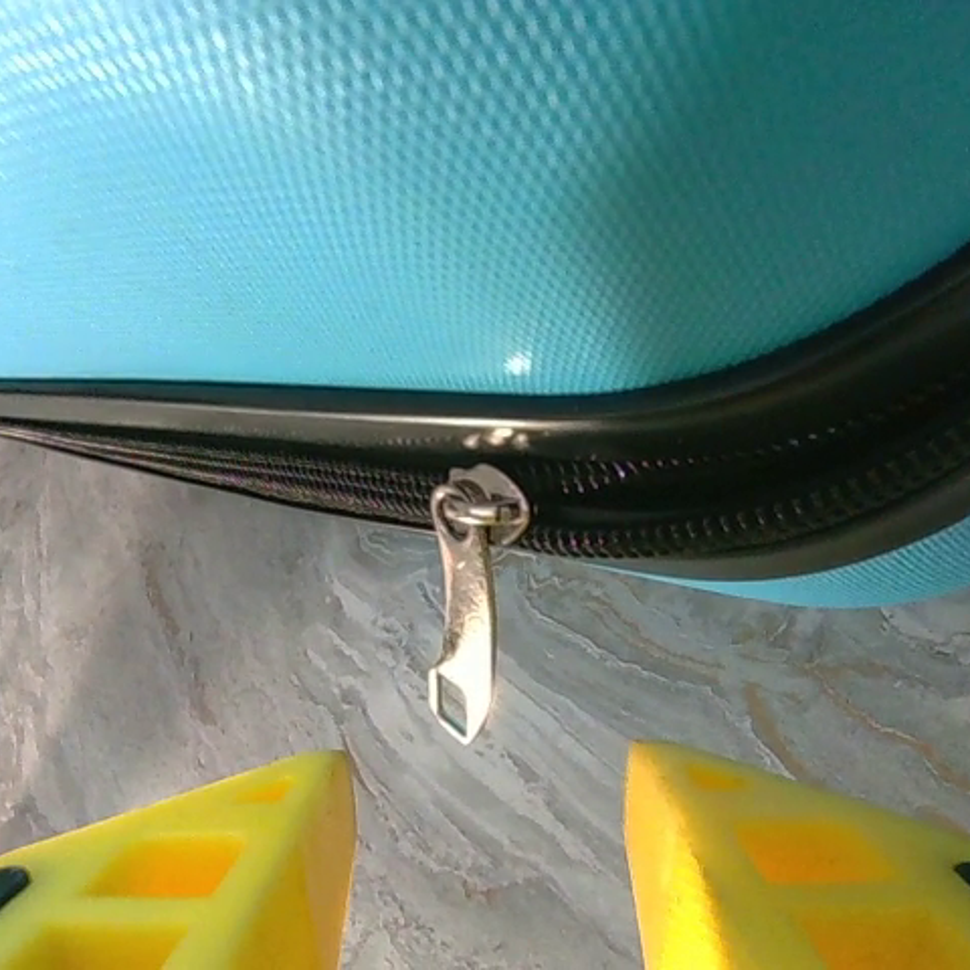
The gripper needs to line up with the luggage at x=728, y=294; what side-to-side move does that take? Roughly is fine. Tell me briefly.
Answer:
Should be 2 cm to the right.
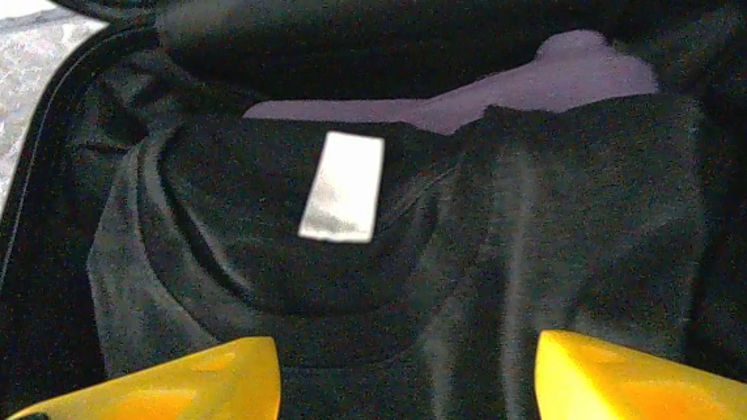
The gripper needs to line up with the black garment at x=523, y=224; what side-to-side move does that take? Roughly is fine. Tell me briefly.
Answer:
Should be 4 cm to the right.
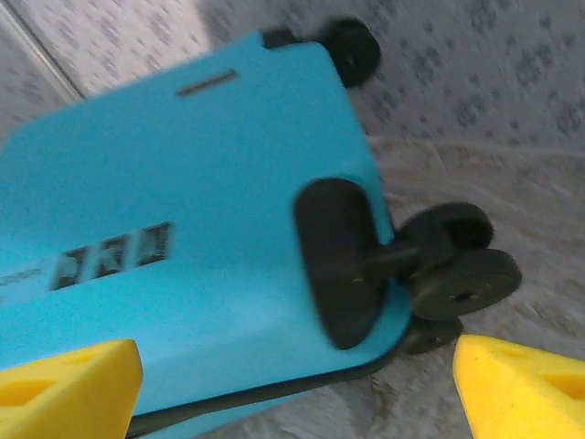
The gripper needs to line up with the suitcase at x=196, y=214; what side-to-side move does that take? Roughly is fine. Tell me briefly.
Answer:
Should be 6 cm to the left.
